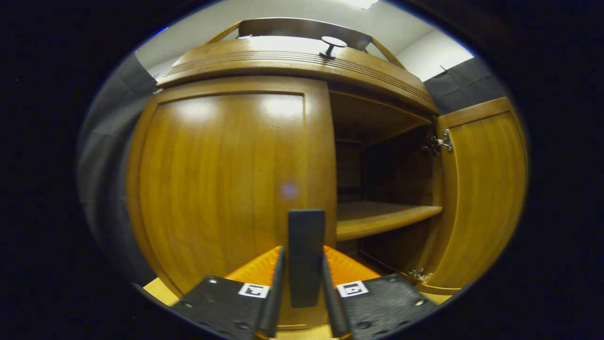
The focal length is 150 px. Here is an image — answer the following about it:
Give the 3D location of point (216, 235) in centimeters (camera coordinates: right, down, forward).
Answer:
(-8.9, 7.5, 12.8)

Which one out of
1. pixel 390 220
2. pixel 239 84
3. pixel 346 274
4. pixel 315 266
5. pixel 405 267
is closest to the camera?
pixel 346 274

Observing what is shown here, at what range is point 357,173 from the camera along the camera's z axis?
55.8cm

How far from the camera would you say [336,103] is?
0.23 metres

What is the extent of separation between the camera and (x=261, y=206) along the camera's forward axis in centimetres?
14.2

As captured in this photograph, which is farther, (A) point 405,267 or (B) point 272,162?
(A) point 405,267

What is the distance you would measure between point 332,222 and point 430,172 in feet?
0.91

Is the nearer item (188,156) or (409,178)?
(188,156)

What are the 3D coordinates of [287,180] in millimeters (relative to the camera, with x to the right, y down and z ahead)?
(-13, 9, 150)

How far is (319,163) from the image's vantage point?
157mm

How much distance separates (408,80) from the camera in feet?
0.67

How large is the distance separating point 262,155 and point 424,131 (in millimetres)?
354

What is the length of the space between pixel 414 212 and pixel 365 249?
403 mm

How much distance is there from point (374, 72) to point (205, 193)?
320mm

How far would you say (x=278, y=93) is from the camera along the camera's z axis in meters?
0.16

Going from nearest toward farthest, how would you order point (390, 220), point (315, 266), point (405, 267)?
1. point (315, 266)
2. point (390, 220)
3. point (405, 267)

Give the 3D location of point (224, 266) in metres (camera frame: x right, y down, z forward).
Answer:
(-0.087, 0.122, 0.124)

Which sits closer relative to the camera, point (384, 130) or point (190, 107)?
point (190, 107)

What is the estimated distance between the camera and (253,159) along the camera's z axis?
0.14 m

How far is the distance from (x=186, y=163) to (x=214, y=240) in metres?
0.10

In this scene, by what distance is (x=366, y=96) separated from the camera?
195mm

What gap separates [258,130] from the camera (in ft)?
0.49

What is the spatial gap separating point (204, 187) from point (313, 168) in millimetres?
117
